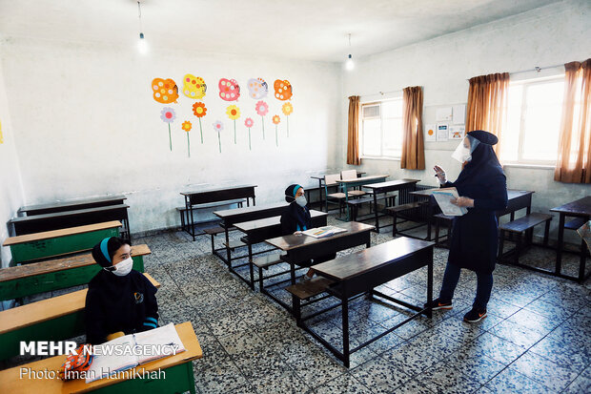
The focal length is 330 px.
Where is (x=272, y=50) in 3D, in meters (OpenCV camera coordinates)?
(-0.45, -2.81, 6.29)

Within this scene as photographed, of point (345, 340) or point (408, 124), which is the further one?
point (408, 124)

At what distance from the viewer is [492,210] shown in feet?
8.39

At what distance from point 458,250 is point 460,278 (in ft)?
3.69

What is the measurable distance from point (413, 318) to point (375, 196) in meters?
3.13

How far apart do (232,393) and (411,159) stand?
5432 mm

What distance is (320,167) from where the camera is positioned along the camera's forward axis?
7.96 m

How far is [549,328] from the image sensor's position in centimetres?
265

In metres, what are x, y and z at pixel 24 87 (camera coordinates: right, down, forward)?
(-4.02, -1.63, 4.88)

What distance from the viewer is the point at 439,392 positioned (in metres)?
2.02

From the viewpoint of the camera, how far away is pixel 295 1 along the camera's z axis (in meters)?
4.03

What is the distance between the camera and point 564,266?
3.90 m

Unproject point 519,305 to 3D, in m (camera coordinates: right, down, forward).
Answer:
(2.06, 1.00, 3.03)

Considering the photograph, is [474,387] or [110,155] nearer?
[474,387]

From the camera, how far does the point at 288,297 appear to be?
338 centimetres

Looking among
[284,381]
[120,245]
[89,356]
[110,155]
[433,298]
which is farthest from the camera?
[110,155]

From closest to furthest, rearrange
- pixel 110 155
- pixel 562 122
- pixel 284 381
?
pixel 284 381 → pixel 562 122 → pixel 110 155

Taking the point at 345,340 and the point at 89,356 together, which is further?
the point at 345,340

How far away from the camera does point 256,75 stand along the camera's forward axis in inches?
266

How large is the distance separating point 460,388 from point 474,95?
4.64 metres

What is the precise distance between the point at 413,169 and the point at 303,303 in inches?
170

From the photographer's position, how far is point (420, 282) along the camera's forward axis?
3.58 m

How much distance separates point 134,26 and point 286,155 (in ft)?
12.3
